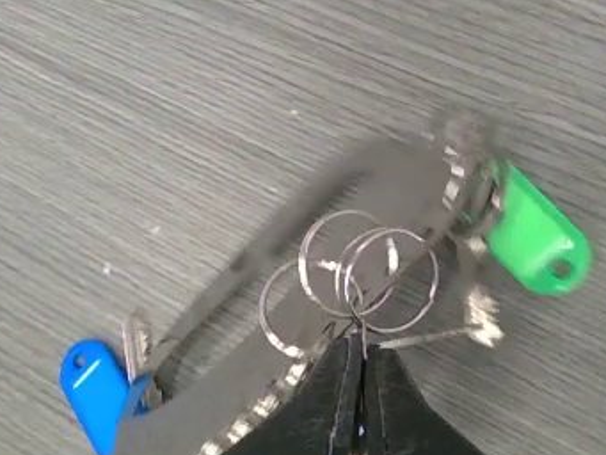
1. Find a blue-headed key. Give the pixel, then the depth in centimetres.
x=93, y=391, 23 cm
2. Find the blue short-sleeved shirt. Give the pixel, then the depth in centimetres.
I don't see the blue short-sleeved shirt anywhere in the frame.
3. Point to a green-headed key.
x=535, y=246
